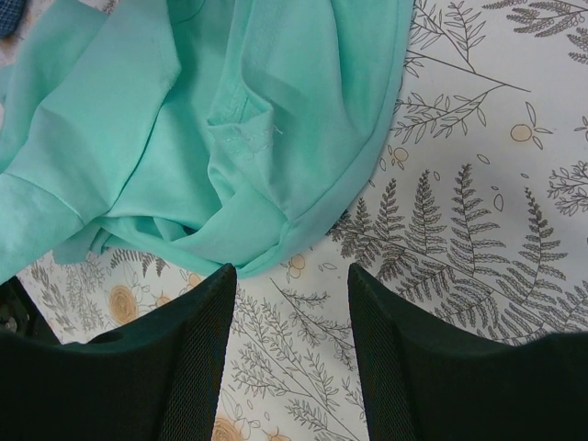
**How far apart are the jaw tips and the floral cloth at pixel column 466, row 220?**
9.6 centimetres

